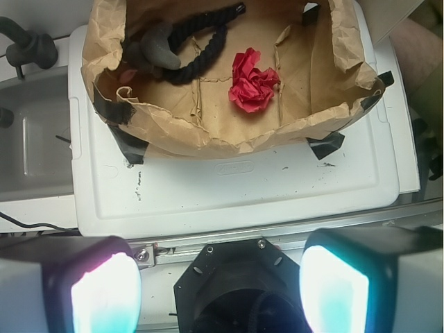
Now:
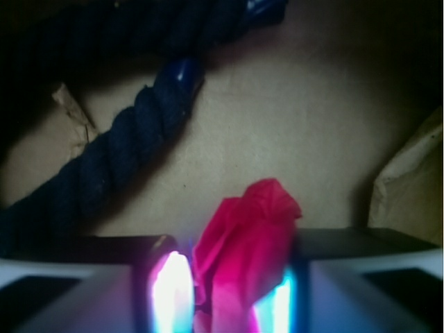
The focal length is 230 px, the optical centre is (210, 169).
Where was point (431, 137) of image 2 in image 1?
[284, 31]
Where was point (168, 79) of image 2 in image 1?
[219, 31]
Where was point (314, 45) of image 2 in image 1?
[256, 16]
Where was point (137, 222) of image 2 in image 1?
[216, 70]
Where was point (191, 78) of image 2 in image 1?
[224, 31]
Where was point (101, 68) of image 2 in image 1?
[198, 32]
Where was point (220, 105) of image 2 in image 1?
[233, 37]
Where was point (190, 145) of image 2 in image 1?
[226, 49]
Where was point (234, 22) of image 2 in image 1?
[233, 14]
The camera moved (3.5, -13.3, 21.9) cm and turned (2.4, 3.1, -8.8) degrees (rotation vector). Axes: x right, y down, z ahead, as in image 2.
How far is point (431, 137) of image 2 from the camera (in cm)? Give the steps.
In image 1: (284, 31)
Lens distortion: too large to triangulate
Depth ≈ 6.0 cm
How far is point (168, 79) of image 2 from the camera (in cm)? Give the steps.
In image 1: (219, 31)
Lens distortion: too large to triangulate
Depth ≈ 7.2 cm
